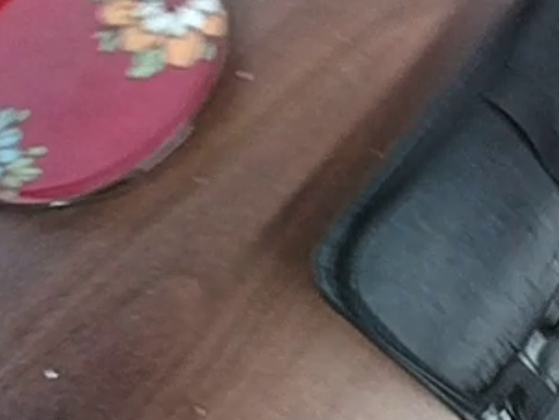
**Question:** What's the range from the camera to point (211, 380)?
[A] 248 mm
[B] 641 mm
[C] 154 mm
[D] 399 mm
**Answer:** [A]

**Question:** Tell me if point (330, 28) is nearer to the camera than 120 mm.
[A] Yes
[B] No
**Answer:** [B]

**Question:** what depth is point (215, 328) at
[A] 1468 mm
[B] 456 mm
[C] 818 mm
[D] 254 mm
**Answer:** [D]

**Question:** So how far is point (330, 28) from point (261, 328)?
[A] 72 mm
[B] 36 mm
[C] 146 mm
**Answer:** [C]

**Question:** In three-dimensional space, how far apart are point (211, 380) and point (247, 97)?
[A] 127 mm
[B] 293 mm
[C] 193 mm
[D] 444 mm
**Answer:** [A]

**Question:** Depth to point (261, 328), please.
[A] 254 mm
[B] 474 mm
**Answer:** [A]

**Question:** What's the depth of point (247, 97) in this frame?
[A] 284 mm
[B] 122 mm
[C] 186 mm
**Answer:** [A]

